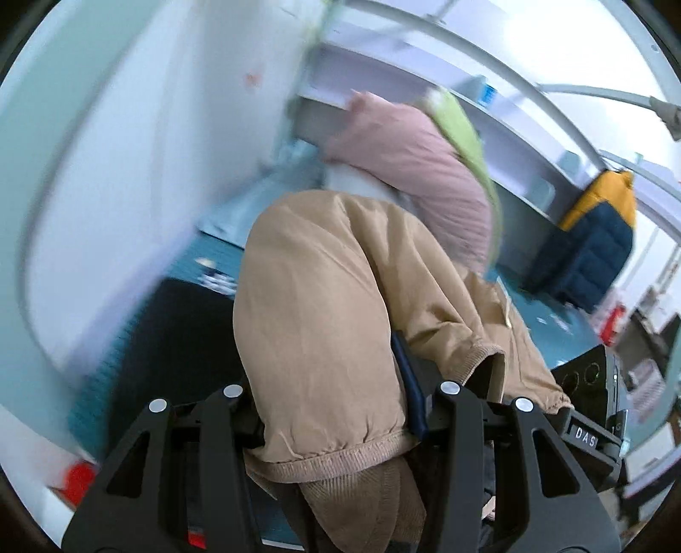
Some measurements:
The z-distance from the camera to the teal bed cover at <200, 255> is 0.503 m.
Looking at the ribbed cuff at <349, 460> and the tan padded jacket at <324, 306>, the one further back is the tan padded jacket.
The camera sees point <439, 216> at a depth of 0.584 m.
The tan padded jacket at <324, 306> and point <264, 442> are 0.054 m apart.
